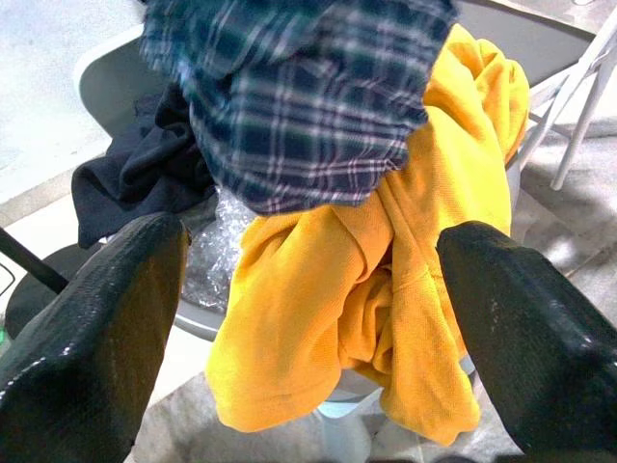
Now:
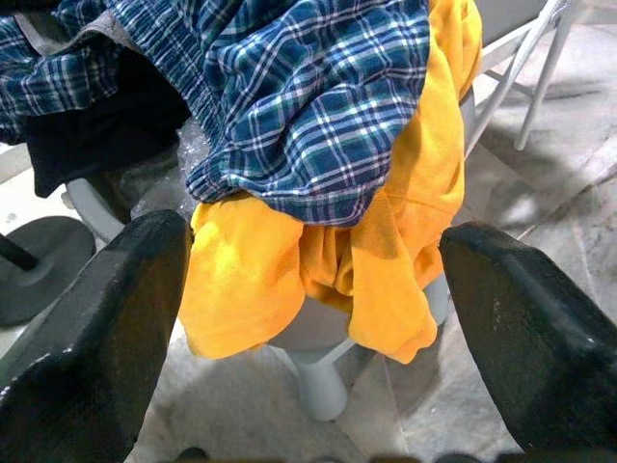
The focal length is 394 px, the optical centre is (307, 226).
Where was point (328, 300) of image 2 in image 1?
[363, 370]
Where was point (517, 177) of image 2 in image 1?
[554, 218]
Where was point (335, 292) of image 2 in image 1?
[373, 368]
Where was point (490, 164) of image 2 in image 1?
[525, 204]
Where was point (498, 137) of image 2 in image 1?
[534, 177]
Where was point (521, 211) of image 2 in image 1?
[558, 254]
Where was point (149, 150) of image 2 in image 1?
[187, 203]
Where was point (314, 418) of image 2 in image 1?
out of view
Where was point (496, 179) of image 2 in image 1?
[531, 220]
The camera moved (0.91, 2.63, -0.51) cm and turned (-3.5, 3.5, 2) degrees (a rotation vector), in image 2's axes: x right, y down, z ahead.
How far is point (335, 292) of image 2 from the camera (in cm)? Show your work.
Same point in image 1: (373, 368)
Lens distortion: small
With the camera's turn undone = (373, 368) rotated by (3.5, -3.5, -2) degrees = (352, 338)
Shift in y = 338 - 292 = 46 px
Pixels from centre = 338 - 226 = 112 px
Depth = (focal length * move down - pixels from centre * move ahead) / shift = (394 * 2.63 - 112 * (-0.51)) / 46 = (1036.22 - (-57.12)) / 46 = 1093.34 / 46 = 23.8 cm
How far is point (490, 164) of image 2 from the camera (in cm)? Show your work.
Same point in image 1: (525, 204)
Lens distortion: small
With the camera's turn undone = (525, 204) rotated by (3.5, -3.5, -2) degrees = (494, 174)
Shift in y = 174 - 164 = 10 px
Pixels from centre = 174 - 226 = -52 px
Depth = (focal length * move down - pixels from centre * move ahead) / shift = (394 * 2.63 - (-52) * (-0.51)) / 10 = (1036.22 - 26.52) / 10 = 1009.7 / 10 = 101.0 cm
